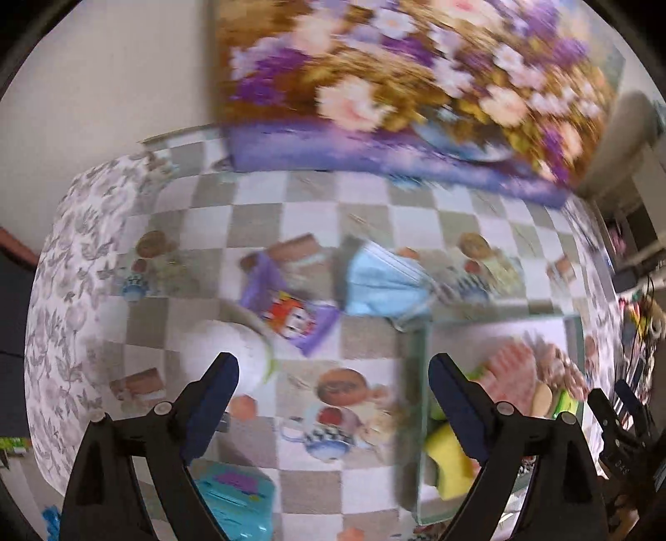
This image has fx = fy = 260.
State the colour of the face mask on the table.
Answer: Light blue
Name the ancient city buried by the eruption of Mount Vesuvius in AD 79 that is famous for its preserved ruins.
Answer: Pompeii
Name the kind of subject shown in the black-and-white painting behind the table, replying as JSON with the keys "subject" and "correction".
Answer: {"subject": "flowers", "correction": "The painting is not black and white; it is colourful, with purple, pink, white and golden tones."}
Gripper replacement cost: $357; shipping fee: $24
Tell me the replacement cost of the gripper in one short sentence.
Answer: The gripper replacement costs $357.
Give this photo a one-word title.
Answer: Tabletop
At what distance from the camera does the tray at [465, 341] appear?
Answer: 256 mm.
